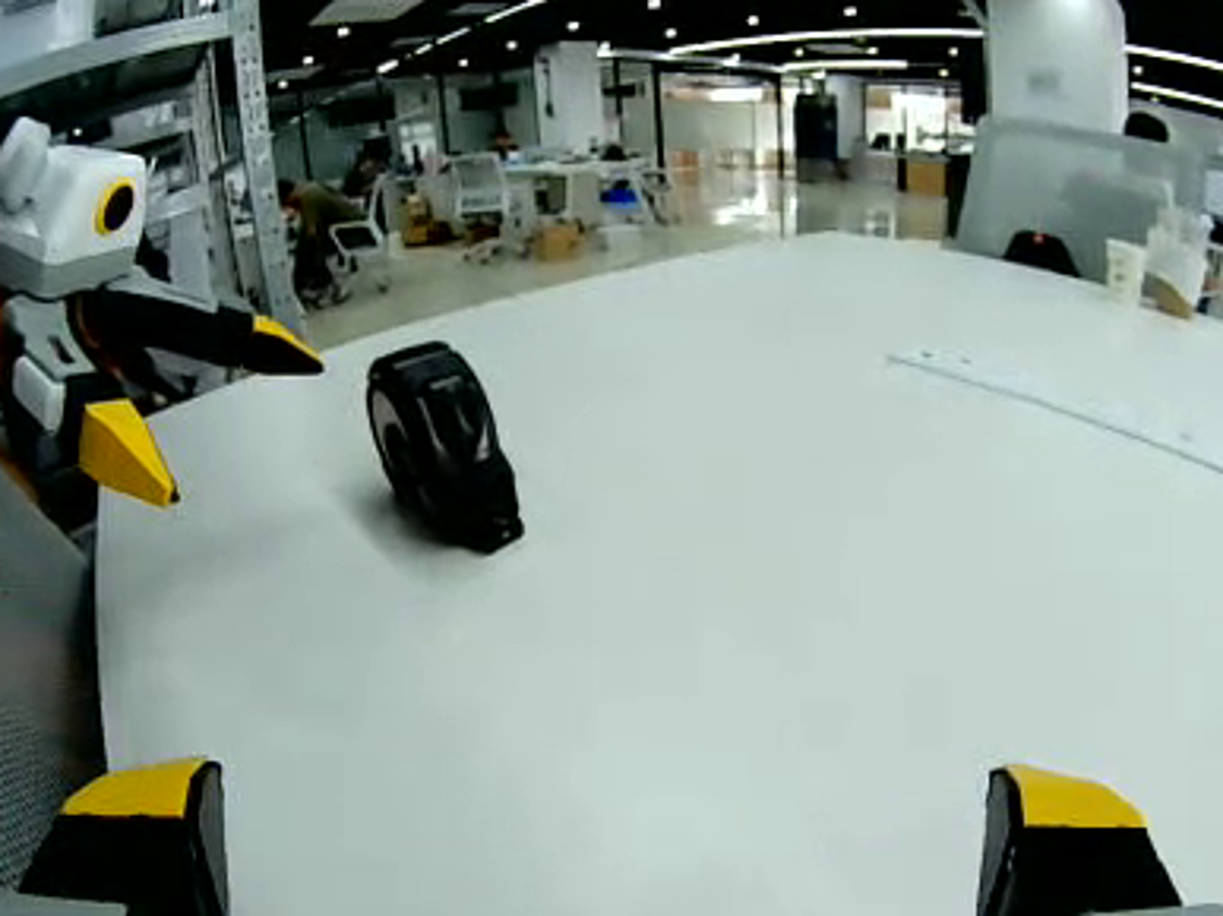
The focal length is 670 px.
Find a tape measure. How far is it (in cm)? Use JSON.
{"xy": [444, 446], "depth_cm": 29.7}
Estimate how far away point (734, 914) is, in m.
0.143
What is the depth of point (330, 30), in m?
4.198
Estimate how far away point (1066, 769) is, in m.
0.164
